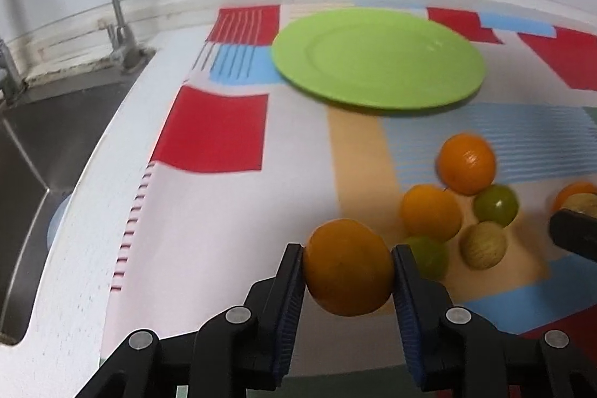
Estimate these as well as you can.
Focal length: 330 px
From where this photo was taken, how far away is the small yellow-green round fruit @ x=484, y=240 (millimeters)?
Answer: 165 mm
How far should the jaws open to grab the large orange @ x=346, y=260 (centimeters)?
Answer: 2.9 cm
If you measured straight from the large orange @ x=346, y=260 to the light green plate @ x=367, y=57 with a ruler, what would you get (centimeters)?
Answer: 27.2 cm
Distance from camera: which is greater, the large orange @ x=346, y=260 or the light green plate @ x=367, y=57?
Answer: the light green plate
